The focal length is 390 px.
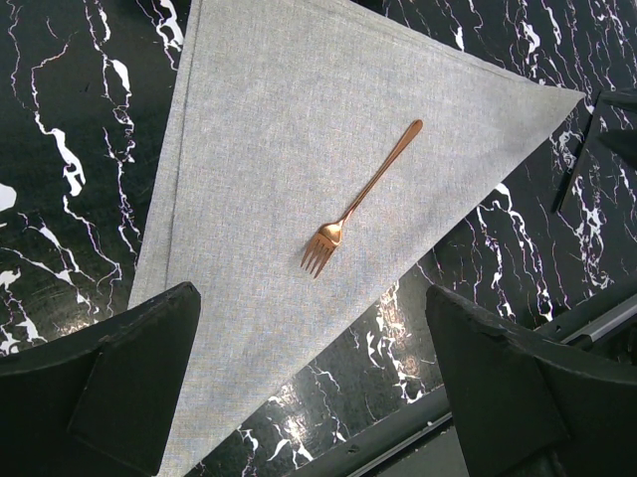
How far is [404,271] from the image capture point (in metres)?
0.39

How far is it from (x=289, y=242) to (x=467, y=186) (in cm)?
21.8

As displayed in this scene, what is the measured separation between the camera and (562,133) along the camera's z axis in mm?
508

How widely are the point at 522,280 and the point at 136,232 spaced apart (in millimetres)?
417

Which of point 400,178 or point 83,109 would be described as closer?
point 83,109

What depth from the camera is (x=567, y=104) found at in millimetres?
497

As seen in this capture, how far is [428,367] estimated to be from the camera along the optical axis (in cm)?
39.7

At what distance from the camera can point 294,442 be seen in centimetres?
33.7

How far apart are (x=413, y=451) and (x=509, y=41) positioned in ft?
1.62

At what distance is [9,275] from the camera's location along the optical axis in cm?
27.1

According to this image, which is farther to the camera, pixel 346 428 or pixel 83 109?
pixel 346 428

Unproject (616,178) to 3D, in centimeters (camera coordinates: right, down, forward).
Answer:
(42.0, -9.0, 54.3)

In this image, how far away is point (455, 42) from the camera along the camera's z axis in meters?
0.45

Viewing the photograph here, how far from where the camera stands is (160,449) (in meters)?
0.12

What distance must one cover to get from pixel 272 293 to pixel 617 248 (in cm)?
49.4

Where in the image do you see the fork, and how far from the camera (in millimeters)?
[330, 233], 364 millimeters

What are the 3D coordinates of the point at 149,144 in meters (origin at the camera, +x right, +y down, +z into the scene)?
(-0.138, -0.079, 0.314)

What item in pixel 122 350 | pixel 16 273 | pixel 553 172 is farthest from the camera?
pixel 553 172
